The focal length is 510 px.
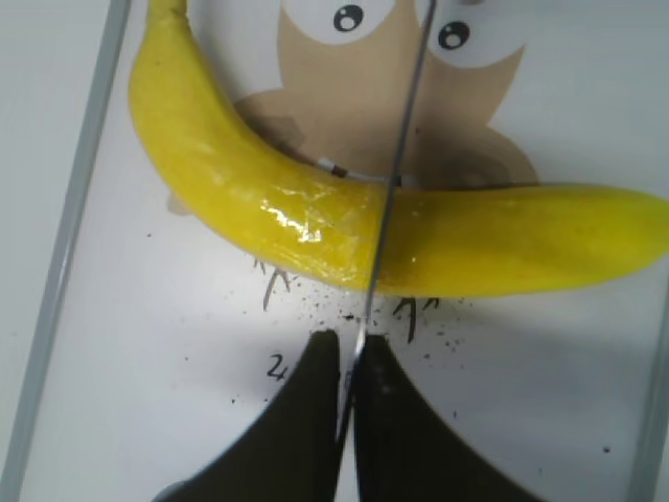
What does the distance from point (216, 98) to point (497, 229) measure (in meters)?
0.09

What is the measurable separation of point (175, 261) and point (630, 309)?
15.3 centimetres

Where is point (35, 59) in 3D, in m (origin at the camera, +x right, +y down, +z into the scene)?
(-0.111, -0.064, 0.189)

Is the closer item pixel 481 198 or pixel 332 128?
pixel 481 198

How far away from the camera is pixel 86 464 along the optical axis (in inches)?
7.06

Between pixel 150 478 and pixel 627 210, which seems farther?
pixel 150 478

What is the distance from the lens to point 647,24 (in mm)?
172

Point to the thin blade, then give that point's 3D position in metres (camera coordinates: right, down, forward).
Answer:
(393,178), at (0.017, -0.018, 0.158)

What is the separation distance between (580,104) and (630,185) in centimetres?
3.1

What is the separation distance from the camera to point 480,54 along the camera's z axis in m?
0.17

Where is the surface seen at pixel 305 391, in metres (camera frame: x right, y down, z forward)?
(-0.006, 0.027, 0.090)

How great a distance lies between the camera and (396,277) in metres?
0.14

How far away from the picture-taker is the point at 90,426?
0.590 feet

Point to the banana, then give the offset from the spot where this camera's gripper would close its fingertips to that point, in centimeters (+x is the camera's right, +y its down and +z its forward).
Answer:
(261, 200), offset (-2.4, -4.2, 2.4)

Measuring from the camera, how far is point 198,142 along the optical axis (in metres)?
0.15

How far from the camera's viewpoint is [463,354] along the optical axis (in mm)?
172

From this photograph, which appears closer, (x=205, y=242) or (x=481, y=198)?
(x=481, y=198)

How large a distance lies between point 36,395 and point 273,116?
0.421 ft

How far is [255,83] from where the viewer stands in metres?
0.18
